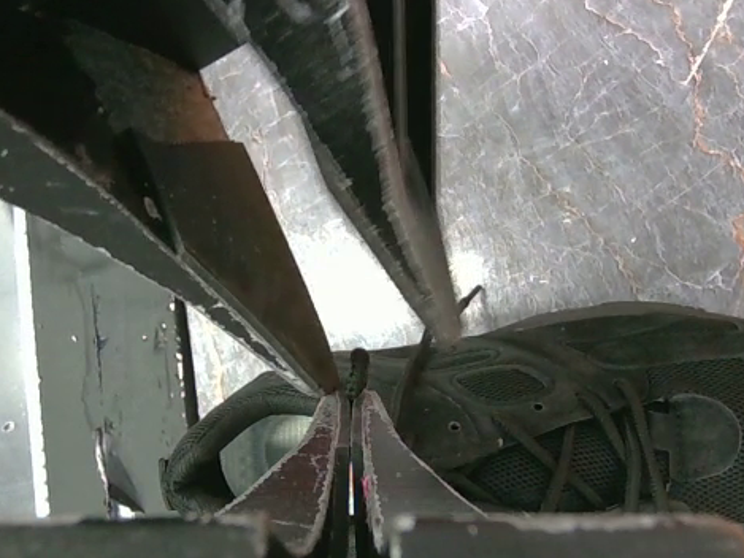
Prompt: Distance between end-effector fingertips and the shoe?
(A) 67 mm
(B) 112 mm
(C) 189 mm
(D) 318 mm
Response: (B) 112 mm

